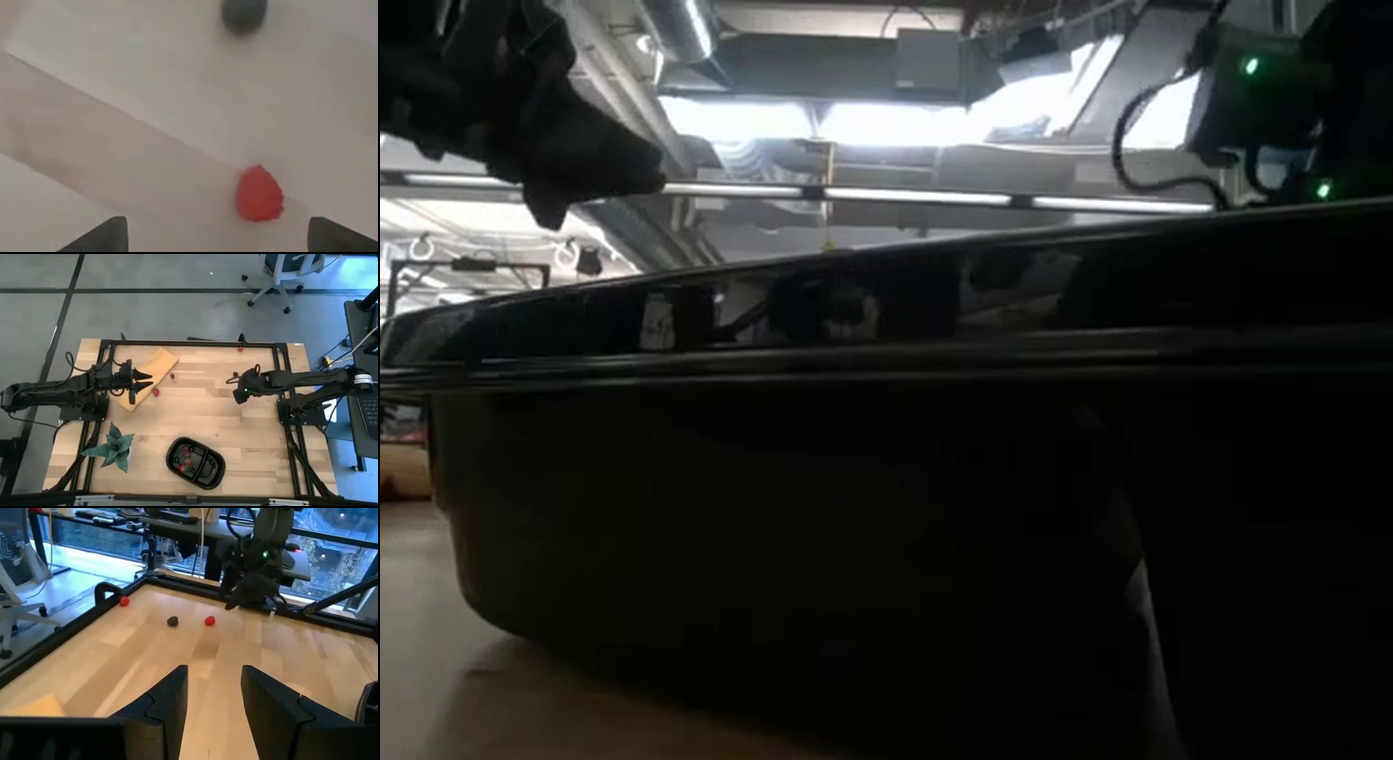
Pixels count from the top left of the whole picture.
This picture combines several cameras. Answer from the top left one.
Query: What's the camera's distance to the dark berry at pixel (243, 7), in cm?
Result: ~18.1 cm
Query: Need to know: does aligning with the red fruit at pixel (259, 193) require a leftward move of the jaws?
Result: No
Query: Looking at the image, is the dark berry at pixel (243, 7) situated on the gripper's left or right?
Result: Right
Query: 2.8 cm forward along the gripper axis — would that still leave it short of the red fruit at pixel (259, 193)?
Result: Yes
